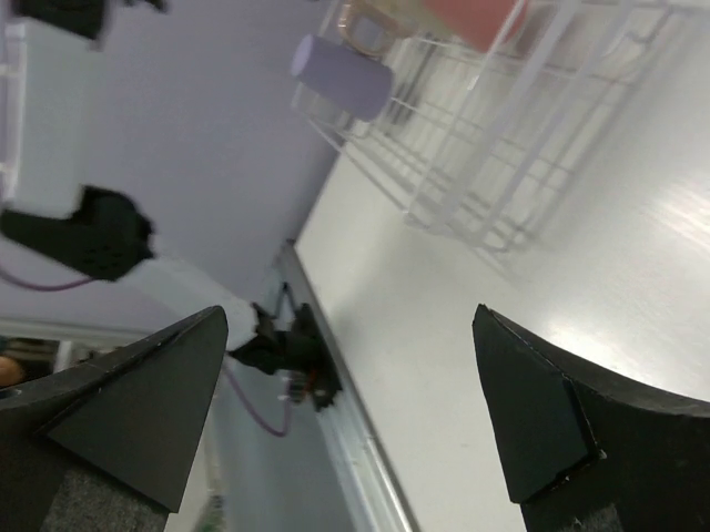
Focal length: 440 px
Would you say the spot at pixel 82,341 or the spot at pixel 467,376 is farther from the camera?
the spot at pixel 82,341

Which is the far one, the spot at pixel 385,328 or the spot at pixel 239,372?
the spot at pixel 239,372

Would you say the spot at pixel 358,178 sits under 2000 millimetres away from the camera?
yes

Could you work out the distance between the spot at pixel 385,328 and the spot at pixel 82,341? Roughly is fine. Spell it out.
six hundred sixty millimetres

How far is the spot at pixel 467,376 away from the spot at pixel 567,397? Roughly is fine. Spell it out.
four hundred millimetres

